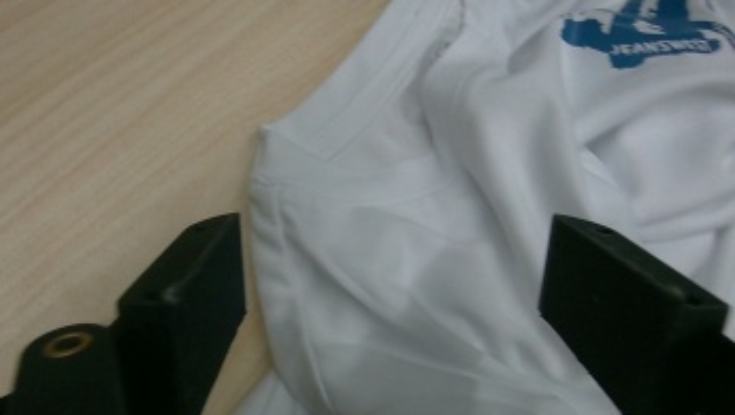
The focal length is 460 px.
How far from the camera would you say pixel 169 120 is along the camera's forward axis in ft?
0.508

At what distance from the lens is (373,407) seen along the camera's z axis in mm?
132

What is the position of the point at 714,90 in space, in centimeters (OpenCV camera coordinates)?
(13.5, -4.5, 18.3)

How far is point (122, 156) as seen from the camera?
0.484ft

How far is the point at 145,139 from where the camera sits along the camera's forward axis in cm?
15.1

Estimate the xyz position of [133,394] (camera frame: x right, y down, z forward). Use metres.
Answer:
(-0.035, 0.028, 0.068)

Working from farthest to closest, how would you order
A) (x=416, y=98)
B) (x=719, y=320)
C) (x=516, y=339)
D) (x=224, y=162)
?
(x=416, y=98), (x=224, y=162), (x=516, y=339), (x=719, y=320)

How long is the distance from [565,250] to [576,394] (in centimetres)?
5.1

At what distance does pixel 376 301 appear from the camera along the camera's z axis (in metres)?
0.147

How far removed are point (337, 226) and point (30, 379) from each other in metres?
0.105

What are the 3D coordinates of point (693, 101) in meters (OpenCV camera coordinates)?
(0.127, -0.042, 0.184)

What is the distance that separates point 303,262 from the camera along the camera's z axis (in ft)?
0.482

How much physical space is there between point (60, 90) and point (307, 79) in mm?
83

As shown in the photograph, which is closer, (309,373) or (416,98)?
(309,373)

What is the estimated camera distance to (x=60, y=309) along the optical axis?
12.8cm

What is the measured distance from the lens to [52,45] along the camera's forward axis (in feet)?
0.513

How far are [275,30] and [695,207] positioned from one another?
0.561ft

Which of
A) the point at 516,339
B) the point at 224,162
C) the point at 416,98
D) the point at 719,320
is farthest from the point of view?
the point at 416,98

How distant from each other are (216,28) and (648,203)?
0.173m

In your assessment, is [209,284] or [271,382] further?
[271,382]

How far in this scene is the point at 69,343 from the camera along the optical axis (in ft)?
0.205

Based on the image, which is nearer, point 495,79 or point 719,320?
point 719,320

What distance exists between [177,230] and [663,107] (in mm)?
185
